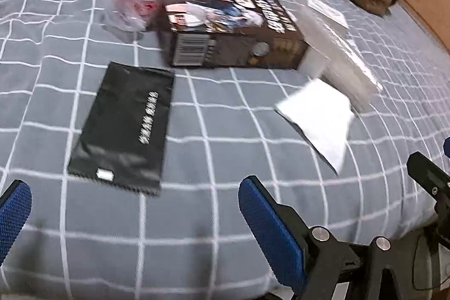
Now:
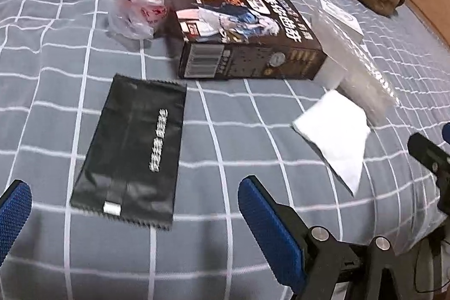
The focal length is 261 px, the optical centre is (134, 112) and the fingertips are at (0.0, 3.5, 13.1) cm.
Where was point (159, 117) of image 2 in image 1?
[149, 98]
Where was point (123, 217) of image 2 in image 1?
[115, 183]
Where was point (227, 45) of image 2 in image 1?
[212, 34]
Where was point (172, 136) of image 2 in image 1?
[162, 114]
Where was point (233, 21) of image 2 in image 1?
[218, 14]
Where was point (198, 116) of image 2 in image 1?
[185, 99]
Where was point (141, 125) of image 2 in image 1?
[133, 104]
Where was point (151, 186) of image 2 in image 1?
[141, 156]
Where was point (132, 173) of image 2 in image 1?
[124, 145]
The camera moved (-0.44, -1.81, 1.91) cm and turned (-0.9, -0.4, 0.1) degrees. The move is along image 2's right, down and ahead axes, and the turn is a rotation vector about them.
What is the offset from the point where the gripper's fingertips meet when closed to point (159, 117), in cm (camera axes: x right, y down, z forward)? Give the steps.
In image 1: (149, 98)
Lens distortion: small
Without the rotation = (149, 98) rotated by (0.9, 0.4, -0.1) degrees = (151, 94)
Disparity in y = 94 − 117 = -23 px
Pixels from centre = 94 − 112 = -18 px
Depth = (focal length × move down − pixels from centre × move ahead) ÷ disparity = (261 × (-1.81) − (-18) × 1.91) ÷ (-23) = (-472.41 − (-34.38)) ÷ (-23) = -438.03 ÷ (-23) = 19.0 cm
Right of the camera = (x − centre x) × depth ÷ focal length = (159 − 134) × 19.0 ÷ 261 = 1.8 cm
Down from the camera = (y − centre y) × depth ÷ focal length = (117 − 112) × 19.0 ÷ 261 = 0.4 cm
Offset = (right, down, depth) − fingertips = (1.8, 0.4, 19.0) − (0.0, 3.5, 13.1) = (1.8, -3.1, 5.9) cm
If I closed now, would that point be between the fingertips? no
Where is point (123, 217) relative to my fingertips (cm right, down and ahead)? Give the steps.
In image 1: (115, 183)
Lens distortion: too large to triangulate
Depth by eye ≈ 14.1 cm
Right of the camera ≈ -0.6 cm
Down from the camera ≈ 6.1 cm
Offset = (right, down, depth) − fingertips = (-0.6, 6.1, 14.1) − (0.0, 3.5, 13.1) = (-0.6, 2.6, 1.0) cm
If I closed now, would that point be between the fingertips? no
